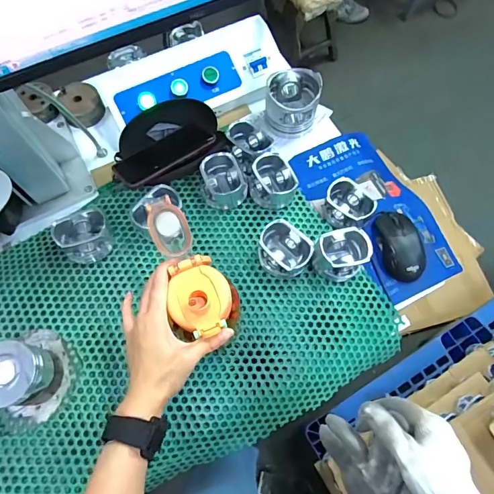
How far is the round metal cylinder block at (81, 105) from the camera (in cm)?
68.9
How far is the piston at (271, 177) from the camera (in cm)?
60.2
